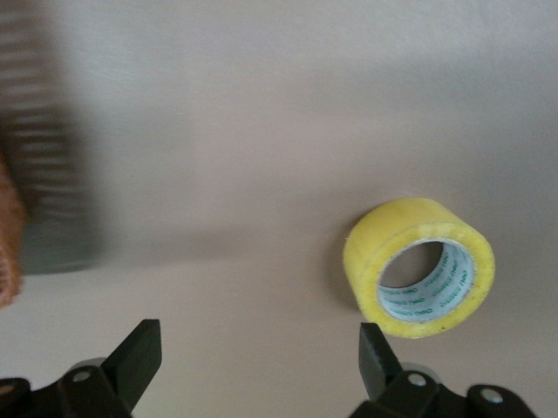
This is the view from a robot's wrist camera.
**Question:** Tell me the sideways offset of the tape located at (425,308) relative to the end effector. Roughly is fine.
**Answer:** It's 14 centimetres right.

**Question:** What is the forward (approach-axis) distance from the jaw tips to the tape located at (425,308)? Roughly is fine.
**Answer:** 13 centimetres along the approach axis.

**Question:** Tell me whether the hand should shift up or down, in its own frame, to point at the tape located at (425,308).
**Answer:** Shift down.

